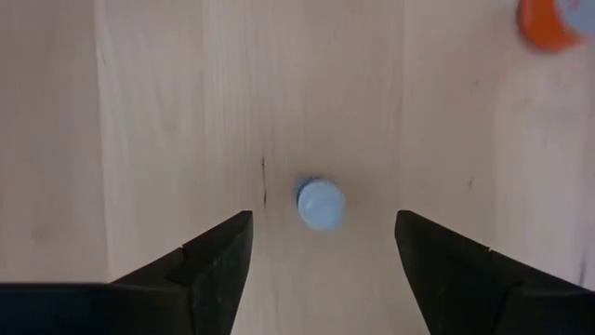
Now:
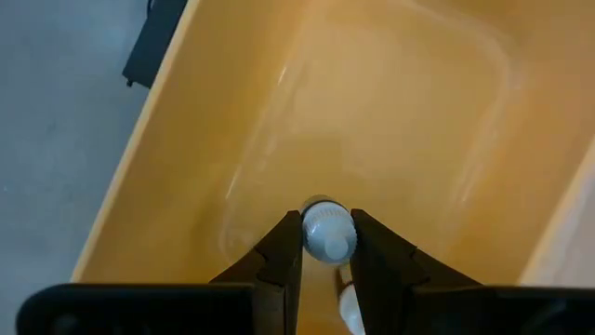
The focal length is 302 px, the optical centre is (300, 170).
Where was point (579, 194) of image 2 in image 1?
out of view
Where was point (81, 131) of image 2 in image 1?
out of view
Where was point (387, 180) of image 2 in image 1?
out of view
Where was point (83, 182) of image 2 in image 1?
out of view
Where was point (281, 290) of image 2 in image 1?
on the gripper
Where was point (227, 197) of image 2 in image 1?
out of view
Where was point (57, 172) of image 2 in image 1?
out of view
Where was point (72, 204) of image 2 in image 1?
out of view
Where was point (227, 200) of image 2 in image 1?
out of view
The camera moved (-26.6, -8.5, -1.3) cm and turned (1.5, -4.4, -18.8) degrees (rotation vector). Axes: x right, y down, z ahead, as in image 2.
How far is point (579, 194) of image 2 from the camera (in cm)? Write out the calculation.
Same point in image 1: out of view, so can't triangulate
Depth ≈ 15.5 cm
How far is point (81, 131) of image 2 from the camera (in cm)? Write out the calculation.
Same point in image 1: out of view, so can't triangulate
Depth ≈ 16.3 cm
